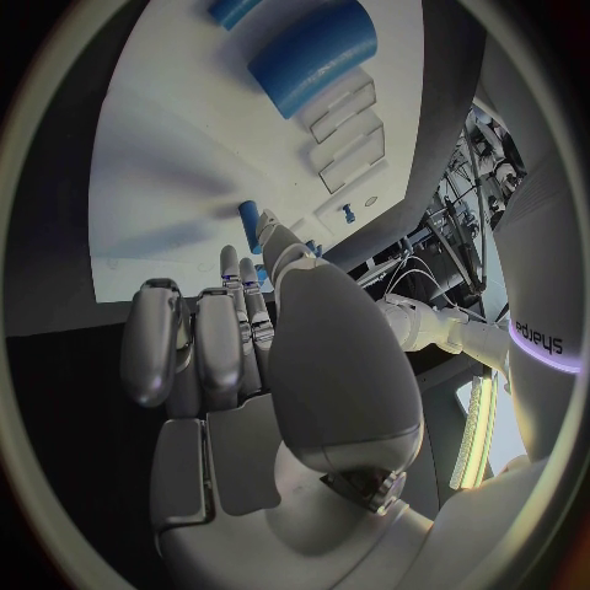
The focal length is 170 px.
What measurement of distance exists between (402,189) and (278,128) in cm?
27.4

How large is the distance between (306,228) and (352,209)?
77mm

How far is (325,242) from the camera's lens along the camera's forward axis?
1.016 ft

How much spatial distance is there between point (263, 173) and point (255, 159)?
0.017 metres

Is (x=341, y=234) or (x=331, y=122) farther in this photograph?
(x=341, y=234)

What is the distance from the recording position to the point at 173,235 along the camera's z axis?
13.7cm

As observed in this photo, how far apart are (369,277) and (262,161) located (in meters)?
1.649

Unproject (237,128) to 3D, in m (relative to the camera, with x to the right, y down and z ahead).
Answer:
(-0.035, -0.089, 0.086)

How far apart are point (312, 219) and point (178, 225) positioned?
17.0cm

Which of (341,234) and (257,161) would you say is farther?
(341,234)

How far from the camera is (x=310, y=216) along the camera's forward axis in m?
0.218

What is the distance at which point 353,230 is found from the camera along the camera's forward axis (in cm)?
32.2

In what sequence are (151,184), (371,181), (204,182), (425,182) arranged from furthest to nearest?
1. (425,182)
2. (371,181)
3. (204,182)
4. (151,184)

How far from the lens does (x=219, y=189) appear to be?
0.123 metres

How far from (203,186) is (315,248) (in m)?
0.194

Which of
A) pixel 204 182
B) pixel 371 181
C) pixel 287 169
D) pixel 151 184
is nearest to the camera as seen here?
pixel 151 184

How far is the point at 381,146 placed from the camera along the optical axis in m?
0.118

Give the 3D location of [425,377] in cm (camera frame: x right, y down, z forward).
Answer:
(251.2, 124.7, 230.8)

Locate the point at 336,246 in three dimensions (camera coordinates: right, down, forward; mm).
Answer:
(108, -91, 377)

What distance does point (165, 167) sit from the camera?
0.268ft

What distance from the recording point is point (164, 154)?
0.074m

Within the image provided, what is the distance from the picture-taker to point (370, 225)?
35.2 centimetres

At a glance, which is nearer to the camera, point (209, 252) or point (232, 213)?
point (232, 213)
